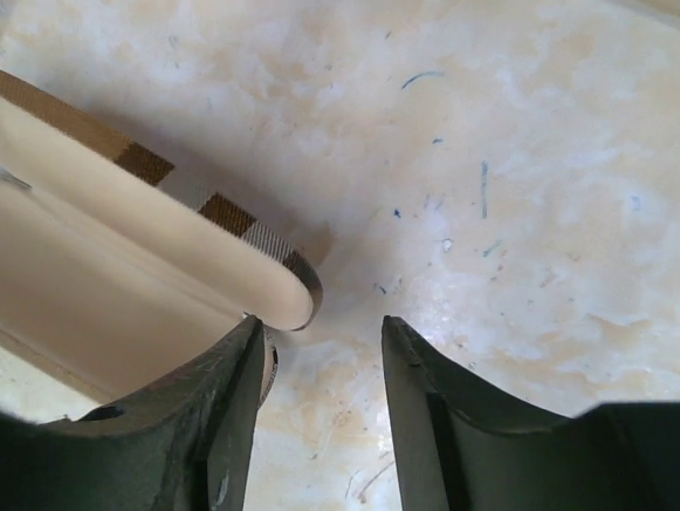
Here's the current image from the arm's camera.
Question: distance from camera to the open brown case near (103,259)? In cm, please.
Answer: 20.6cm

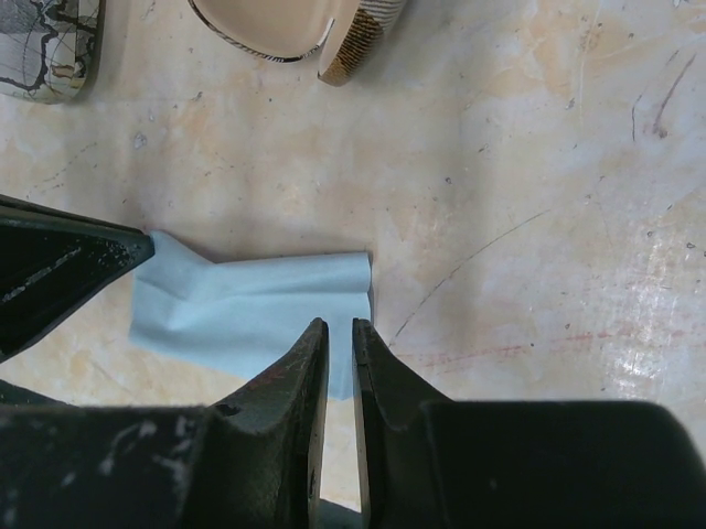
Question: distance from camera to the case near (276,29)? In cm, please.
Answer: 17.7cm

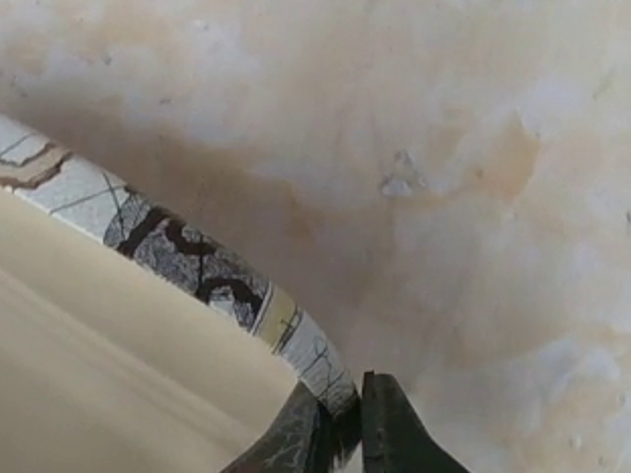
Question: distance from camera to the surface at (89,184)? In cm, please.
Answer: 14.0cm

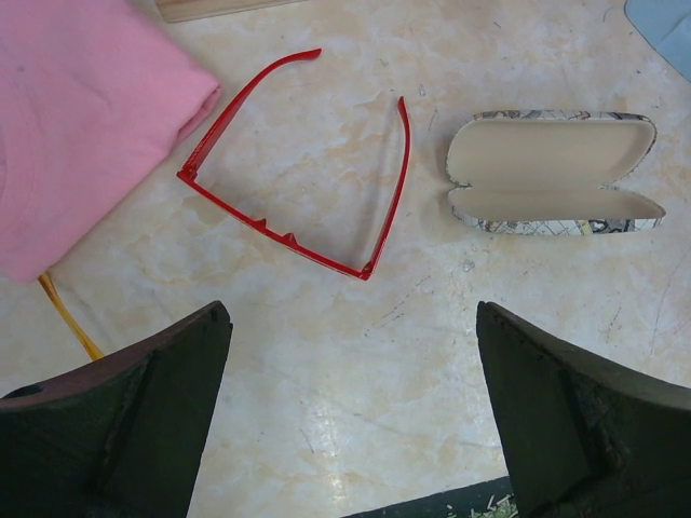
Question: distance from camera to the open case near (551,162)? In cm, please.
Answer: 33.7cm

